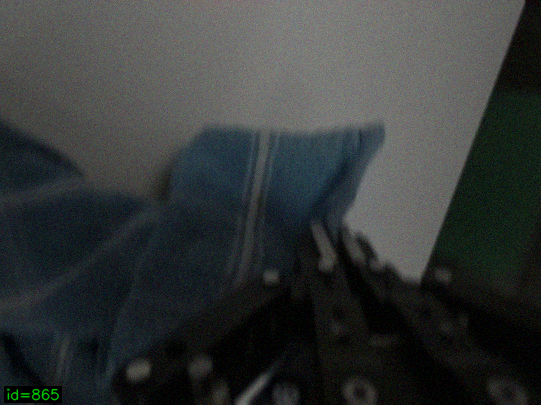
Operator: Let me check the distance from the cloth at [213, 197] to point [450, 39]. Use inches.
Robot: 19.1 in
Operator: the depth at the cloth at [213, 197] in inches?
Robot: 6.9 in
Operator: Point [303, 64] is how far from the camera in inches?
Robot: 13.9 in
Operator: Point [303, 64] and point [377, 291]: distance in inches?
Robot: 11.1 in
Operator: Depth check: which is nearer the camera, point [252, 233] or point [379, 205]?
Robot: Point [252, 233]
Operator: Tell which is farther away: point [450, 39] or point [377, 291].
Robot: Point [450, 39]
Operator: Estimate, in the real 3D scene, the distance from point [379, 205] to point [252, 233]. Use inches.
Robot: 13.8 in
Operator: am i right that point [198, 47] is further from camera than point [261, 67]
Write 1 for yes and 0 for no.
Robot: 0
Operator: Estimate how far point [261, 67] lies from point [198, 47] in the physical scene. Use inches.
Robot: 2.5 in
